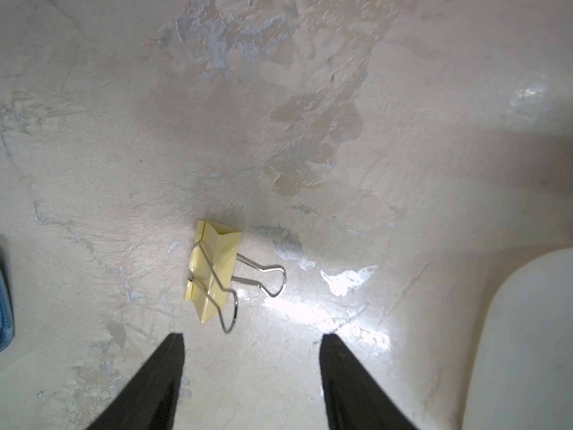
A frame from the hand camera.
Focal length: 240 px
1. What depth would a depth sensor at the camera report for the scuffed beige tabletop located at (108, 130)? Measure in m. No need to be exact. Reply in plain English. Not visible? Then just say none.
Estimated at 0.14 meters.
